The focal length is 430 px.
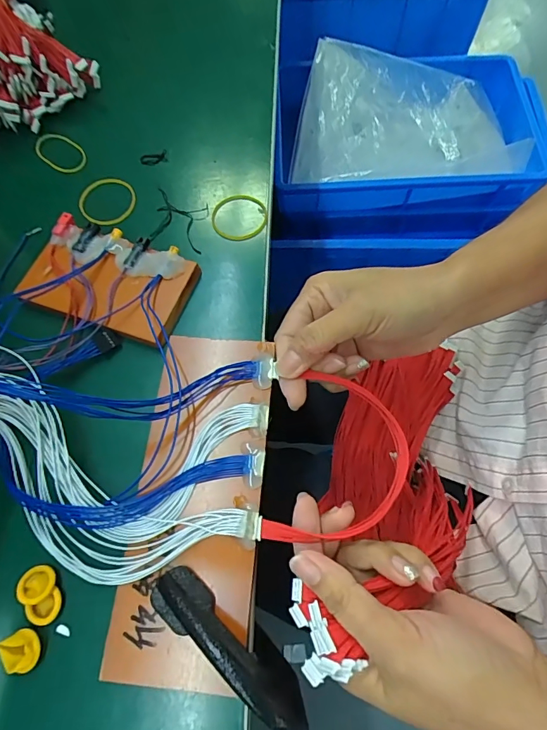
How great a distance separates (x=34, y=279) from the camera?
316 mm

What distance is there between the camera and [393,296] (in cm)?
26.2

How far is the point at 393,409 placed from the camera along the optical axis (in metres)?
0.39

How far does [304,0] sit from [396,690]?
1173 mm

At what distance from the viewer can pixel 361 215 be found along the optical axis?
73.2 cm

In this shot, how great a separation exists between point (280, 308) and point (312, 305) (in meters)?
0.49

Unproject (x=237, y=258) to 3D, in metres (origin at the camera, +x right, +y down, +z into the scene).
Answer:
(-0.028, -0.083, 0.334)

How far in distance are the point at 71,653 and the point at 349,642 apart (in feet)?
0.50

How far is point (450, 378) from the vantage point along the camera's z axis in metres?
0.40

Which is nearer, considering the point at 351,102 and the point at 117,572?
the point at 117,572

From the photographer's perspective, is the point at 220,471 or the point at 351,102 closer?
the point at 220,471

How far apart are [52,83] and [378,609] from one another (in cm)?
49.2

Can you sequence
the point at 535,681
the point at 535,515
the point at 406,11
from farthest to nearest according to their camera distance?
the point at 406,11
the point at 535,515
the point at 535,681

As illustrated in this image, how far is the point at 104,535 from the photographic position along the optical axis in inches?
9.64

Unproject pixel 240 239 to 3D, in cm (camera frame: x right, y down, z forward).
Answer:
(-2.6, -9.9, 34.0)

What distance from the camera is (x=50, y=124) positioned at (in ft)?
1.33

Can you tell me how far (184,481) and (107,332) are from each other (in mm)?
122

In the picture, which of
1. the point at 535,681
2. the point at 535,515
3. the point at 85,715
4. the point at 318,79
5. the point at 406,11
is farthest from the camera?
the point at 406,11

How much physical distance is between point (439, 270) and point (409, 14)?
982 mm

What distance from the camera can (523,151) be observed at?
633 millimetres

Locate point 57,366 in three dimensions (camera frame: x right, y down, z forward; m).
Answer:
(-0.146, 0.001, 0.288)

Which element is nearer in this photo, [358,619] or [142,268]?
[358,619]

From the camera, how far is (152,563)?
0.24m
